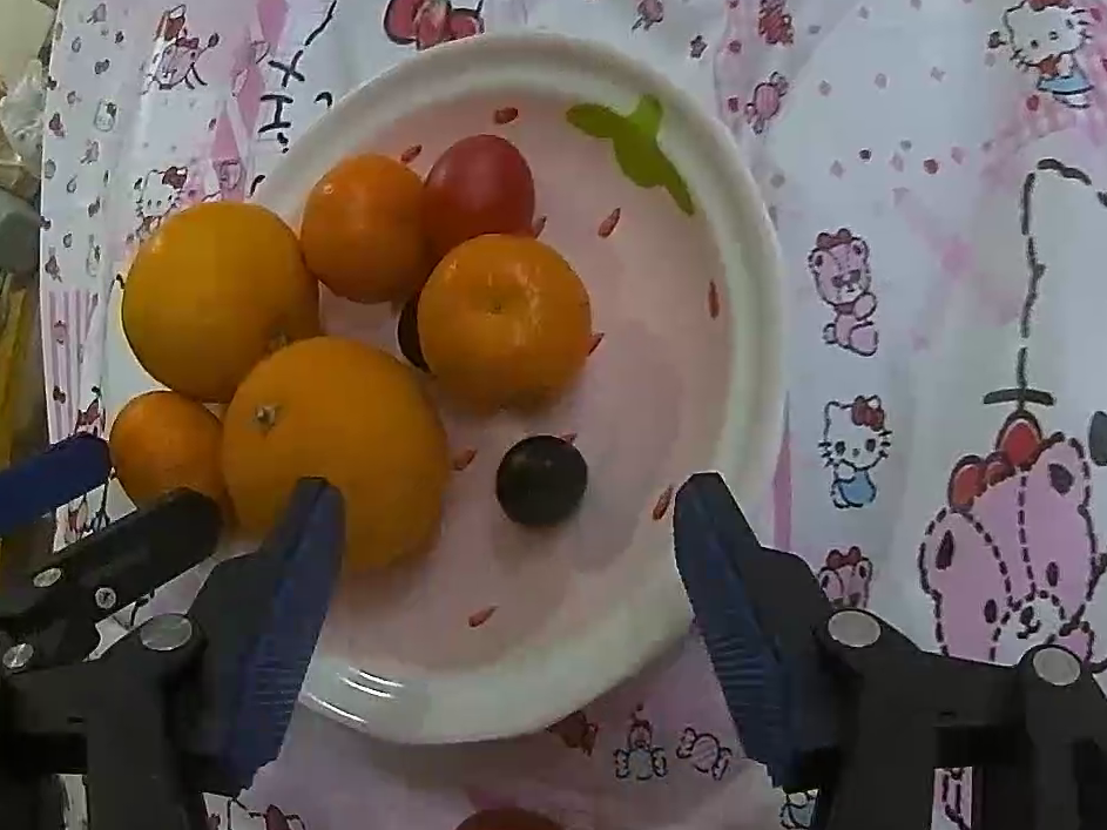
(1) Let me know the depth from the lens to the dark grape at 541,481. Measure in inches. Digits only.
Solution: 6.7
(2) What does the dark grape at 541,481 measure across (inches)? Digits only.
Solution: 0.9
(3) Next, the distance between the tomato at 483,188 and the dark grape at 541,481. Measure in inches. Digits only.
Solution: 3.1
